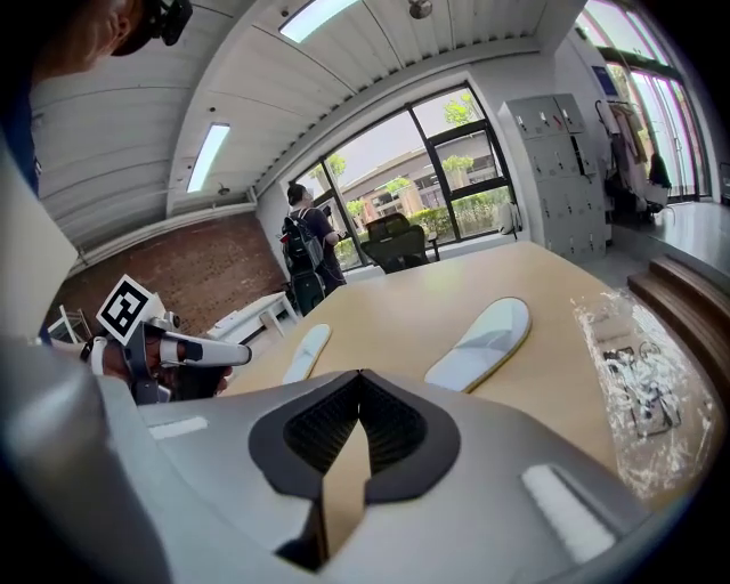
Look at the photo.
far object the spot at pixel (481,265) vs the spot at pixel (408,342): spot at pixel (481,265)
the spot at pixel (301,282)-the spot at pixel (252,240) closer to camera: spot at pixel (301,282)
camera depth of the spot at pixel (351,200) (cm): 280
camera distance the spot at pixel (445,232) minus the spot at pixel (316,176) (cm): -40
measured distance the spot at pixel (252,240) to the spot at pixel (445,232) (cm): 375
